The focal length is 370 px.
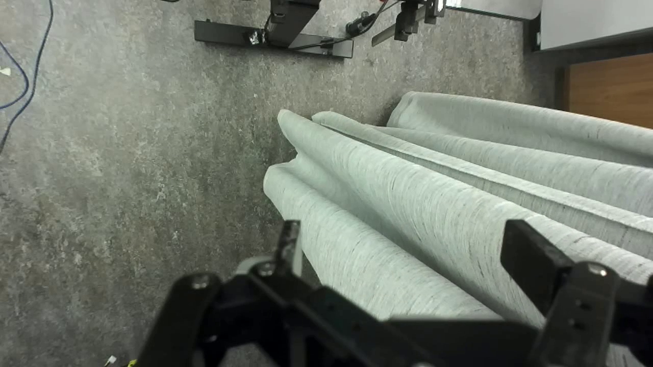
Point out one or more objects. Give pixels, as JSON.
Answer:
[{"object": "grey curtain", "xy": [388, 225]}]

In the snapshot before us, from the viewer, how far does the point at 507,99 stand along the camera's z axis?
5.571ft

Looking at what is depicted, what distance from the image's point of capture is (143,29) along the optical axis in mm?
1269

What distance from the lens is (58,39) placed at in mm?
1214

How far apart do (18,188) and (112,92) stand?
0.452 metres

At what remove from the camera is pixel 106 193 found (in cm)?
133.5

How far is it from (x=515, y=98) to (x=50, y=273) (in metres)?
2.006

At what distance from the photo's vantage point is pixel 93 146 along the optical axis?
4.254ft

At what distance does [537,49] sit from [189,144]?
1.535 meters

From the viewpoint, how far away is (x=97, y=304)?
139.0 centimetres

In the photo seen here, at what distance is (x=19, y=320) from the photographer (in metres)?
1.335

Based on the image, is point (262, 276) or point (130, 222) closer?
point (262, 276)

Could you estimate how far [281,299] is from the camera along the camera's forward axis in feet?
0.326

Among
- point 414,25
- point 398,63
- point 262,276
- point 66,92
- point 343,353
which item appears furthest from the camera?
point 398,63

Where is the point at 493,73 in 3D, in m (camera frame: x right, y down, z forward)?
(0.727, -0.488, 1.646)

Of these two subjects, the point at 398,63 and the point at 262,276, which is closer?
the point at 262,276

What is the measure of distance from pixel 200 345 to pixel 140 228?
1461mm

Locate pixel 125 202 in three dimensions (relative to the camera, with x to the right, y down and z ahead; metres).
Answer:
(-0.732, 0.065, 1.356)
